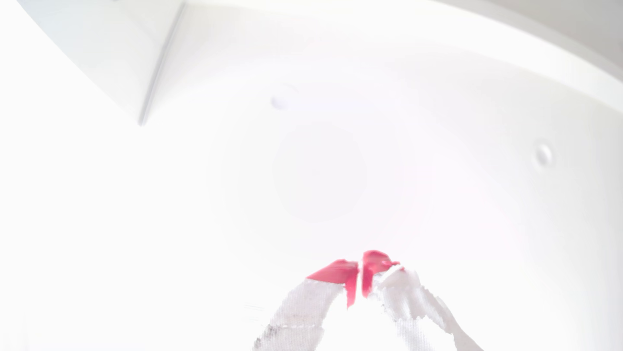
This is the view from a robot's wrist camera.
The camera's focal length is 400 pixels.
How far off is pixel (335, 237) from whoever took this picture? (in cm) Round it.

I'd say 30 cm.

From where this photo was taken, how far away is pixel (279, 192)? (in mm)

301 mm.

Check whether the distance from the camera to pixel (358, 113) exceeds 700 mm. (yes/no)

No.

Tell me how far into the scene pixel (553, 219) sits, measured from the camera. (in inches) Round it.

I'd say 12 in.

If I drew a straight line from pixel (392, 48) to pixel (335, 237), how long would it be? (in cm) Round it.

It's about 16 cm.

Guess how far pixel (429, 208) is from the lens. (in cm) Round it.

It's 30 cm away.

